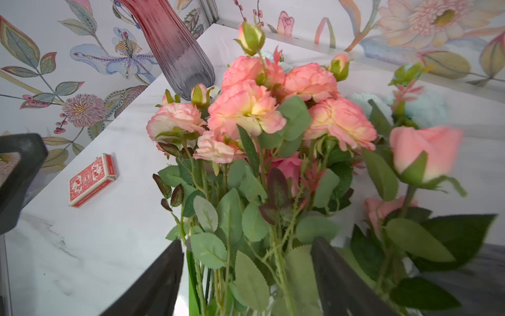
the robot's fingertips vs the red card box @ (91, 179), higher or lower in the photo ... lower
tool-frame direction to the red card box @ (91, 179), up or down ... down
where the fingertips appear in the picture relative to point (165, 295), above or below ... above
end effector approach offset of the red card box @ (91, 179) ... 23.2 cm
